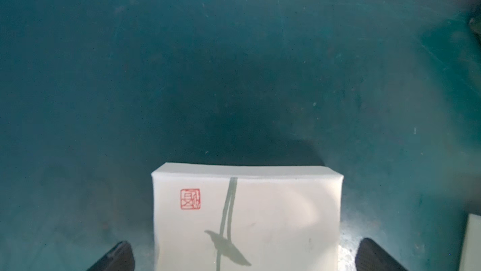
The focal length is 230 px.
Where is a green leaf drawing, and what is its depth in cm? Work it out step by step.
Location: (224, 246)
Opposite edges: (208, 230), (243, 265)
Apparent span = √((243 − 208)² + (265 − 230)²) = 49 px
Real span ≈ 2.2 cm
Distance = focal length × real span / apparent span = 230 × 2.2 / 49 = 10.3 cm
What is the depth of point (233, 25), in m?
0.12
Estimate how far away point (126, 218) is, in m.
0.12
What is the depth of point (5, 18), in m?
0.11
